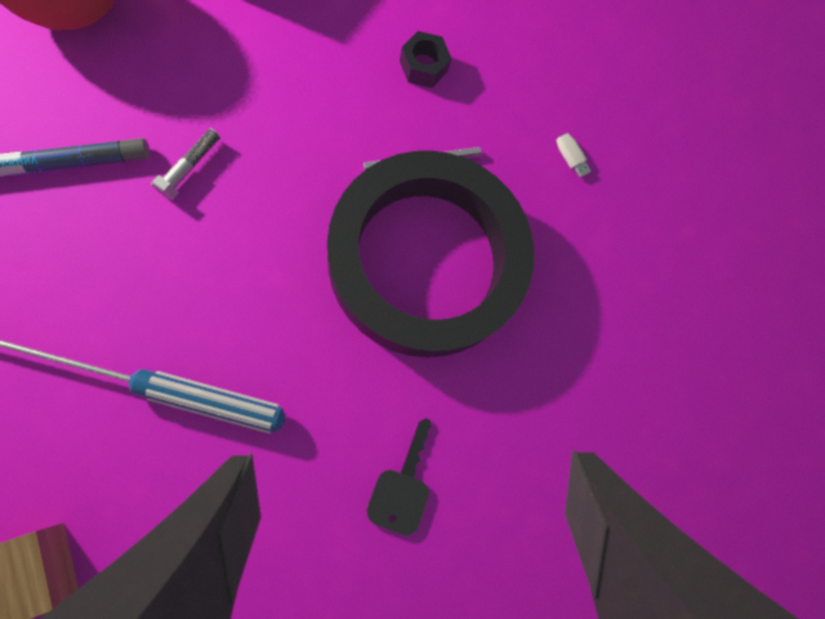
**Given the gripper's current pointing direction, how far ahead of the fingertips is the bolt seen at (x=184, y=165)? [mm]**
218 millimetres

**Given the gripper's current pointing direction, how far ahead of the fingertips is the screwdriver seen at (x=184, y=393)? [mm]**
147 millimetres

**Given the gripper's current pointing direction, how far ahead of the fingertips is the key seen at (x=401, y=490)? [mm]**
139 millimetres

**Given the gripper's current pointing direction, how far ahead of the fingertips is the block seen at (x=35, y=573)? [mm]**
88 millimetres

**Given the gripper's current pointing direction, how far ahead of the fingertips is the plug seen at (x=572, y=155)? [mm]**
255 millimetres

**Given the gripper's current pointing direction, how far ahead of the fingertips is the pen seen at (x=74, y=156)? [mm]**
213 millimetres

